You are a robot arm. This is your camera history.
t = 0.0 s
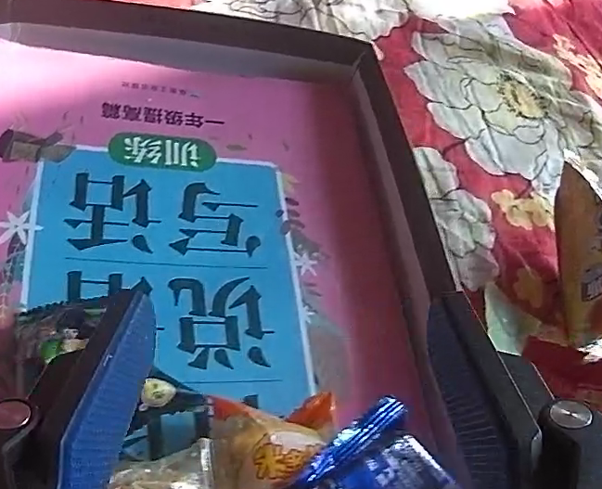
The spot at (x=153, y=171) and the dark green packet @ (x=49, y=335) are 10.0 centimeters apart.
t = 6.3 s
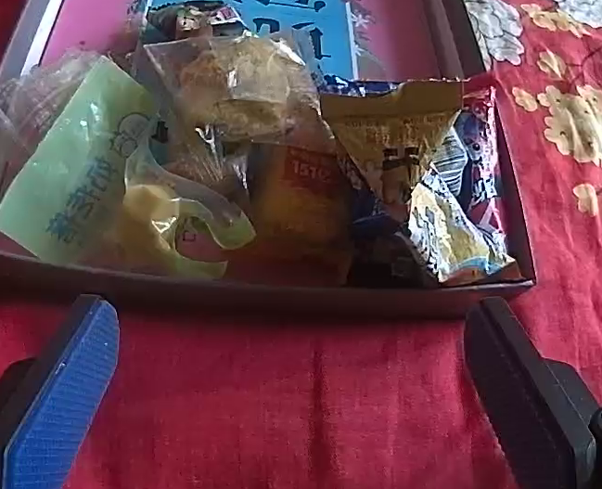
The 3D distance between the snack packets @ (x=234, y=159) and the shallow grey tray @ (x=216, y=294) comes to 5.3 centimeters.
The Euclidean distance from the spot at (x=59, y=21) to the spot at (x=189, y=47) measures 11.0 centimeters.
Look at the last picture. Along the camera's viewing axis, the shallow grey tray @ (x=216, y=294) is 20.5 centimeters out.
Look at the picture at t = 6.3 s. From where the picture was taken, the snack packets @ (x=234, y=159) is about 22.0 centimeters away.
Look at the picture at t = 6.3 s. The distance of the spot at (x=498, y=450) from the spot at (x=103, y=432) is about 15.4 centimeters.
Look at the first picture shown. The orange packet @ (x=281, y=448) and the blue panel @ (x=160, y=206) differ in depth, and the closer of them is the orange packet.
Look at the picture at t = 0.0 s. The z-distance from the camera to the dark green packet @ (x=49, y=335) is 18.2 centimeters.
